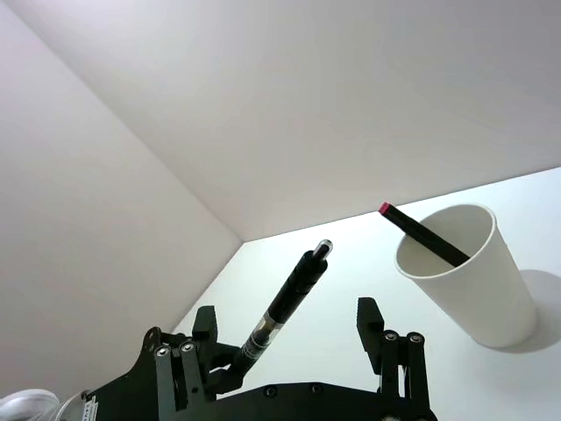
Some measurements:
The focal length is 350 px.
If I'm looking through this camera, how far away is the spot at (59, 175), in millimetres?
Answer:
790
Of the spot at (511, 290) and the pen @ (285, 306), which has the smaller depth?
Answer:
pen @ (285, 306)
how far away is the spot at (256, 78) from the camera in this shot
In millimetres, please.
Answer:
571
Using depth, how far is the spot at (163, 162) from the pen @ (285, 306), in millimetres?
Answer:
835
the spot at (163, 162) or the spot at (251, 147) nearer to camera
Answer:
spot at (251, 147)
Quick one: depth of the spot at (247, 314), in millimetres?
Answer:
696
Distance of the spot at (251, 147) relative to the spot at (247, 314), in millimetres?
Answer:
339
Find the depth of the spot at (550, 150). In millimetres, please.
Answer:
407
